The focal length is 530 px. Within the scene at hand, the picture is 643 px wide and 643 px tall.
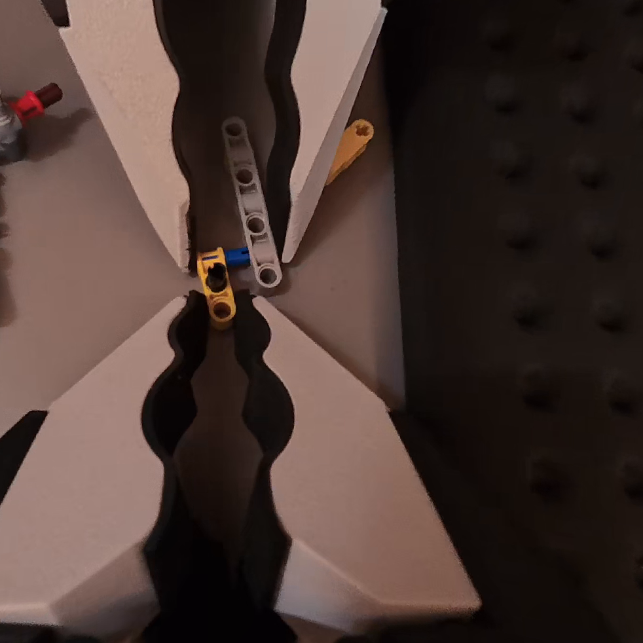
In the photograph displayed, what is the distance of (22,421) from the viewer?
0.084 metres

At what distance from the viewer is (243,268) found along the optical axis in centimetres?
15.7

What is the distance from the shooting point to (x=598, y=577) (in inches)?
5.30

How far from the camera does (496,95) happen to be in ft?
0.570

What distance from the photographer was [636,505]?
5.65 inches

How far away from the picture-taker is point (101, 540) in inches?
2.56

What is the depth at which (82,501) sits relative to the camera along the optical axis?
71mm

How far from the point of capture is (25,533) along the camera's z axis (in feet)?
0.210

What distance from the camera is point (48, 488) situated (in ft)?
0.235
